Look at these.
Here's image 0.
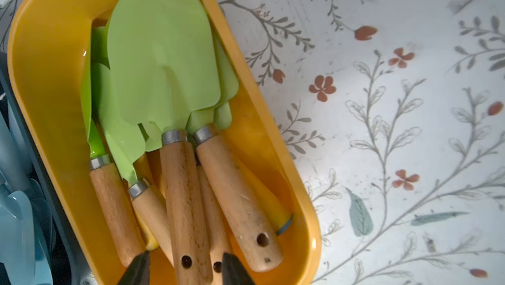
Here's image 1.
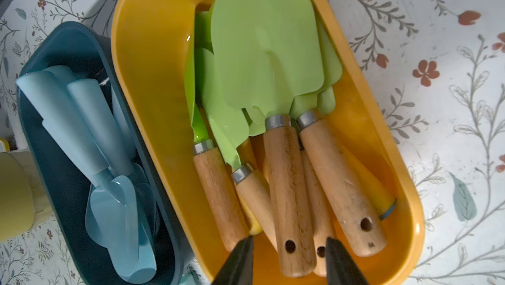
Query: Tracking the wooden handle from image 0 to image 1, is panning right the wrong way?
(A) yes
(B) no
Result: (B)
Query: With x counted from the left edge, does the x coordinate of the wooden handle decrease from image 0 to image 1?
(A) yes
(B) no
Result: (B)
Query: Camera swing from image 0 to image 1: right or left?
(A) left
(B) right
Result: (A)
